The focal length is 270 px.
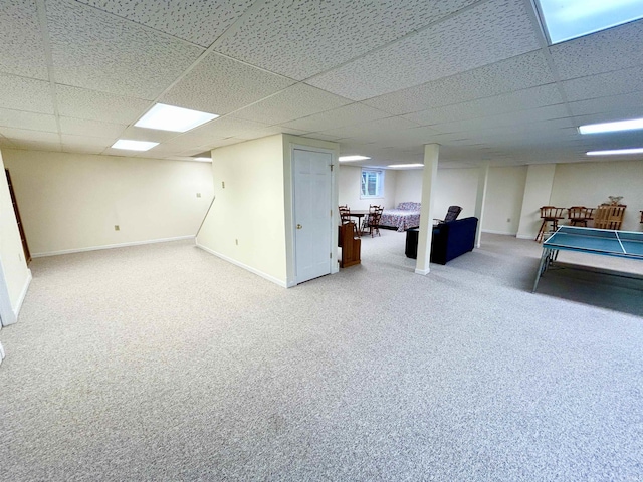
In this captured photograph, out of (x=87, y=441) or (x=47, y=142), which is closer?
(x=87, y=441)

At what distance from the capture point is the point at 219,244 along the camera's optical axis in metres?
5.48

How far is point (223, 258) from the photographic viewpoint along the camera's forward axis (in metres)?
5.34

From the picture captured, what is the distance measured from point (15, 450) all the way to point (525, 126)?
4.84 m

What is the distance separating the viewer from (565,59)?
1381 millimetres

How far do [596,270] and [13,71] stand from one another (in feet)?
23.9

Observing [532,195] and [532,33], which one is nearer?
[532,33]

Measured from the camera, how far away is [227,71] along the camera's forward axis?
1.54 metres

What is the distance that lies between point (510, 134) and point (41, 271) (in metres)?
7.47

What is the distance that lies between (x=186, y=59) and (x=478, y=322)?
3.39 meters

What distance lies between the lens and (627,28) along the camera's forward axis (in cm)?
110

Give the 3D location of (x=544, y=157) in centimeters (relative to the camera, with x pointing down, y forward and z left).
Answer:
(-179, 565, -475)

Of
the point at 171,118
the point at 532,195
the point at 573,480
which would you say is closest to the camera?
the point at 573,480

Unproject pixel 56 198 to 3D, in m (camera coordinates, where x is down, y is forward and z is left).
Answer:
(-0.87, 5.40, 5.39)

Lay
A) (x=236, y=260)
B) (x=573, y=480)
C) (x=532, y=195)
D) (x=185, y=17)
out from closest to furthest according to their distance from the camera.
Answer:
(x=185, y=17)
(x=573, y=480)
(x=236, y=260)
(x=532, y=195)

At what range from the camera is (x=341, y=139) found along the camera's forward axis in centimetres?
383

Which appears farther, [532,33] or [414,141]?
[414,141]

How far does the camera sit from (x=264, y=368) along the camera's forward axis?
218 centimetres

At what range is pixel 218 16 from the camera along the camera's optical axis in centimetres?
104

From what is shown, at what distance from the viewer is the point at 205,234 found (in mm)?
6008

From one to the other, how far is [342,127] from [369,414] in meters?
2.75

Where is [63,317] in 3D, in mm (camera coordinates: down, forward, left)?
(863, 2977, 2894)

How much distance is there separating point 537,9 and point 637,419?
2.44m
